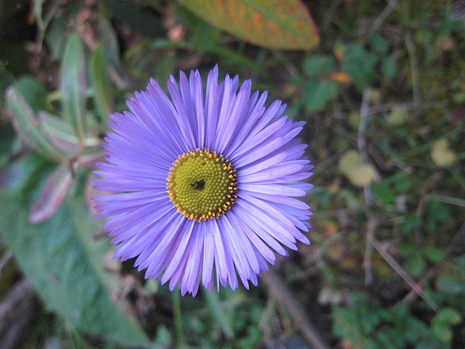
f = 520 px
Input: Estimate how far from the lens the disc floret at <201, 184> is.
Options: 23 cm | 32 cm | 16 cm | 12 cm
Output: 12 cm
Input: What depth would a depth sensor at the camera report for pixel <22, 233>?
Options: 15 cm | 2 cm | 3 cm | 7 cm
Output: 15 cm
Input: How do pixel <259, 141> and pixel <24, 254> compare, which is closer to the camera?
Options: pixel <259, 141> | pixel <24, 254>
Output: pixel <259, 141>
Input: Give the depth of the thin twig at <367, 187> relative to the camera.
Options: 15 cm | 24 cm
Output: 15 cm
